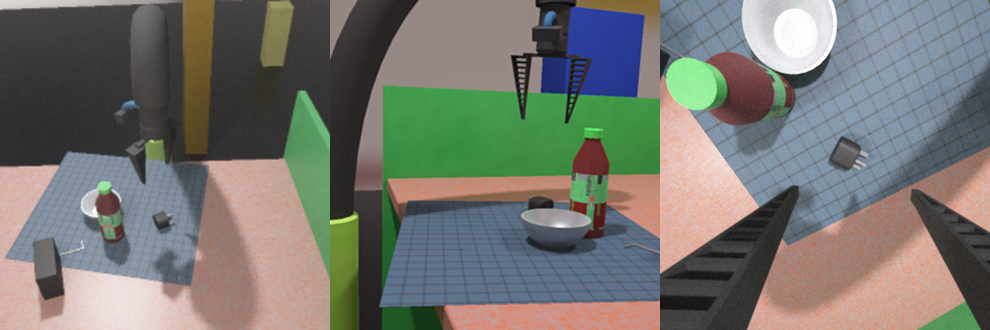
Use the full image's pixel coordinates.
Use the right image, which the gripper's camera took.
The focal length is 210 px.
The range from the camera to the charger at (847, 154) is 28.8 cm.
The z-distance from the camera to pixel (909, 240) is 35.8 cm.
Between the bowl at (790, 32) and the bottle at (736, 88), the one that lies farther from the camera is the bowl.
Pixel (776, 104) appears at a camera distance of 21.7 cm.
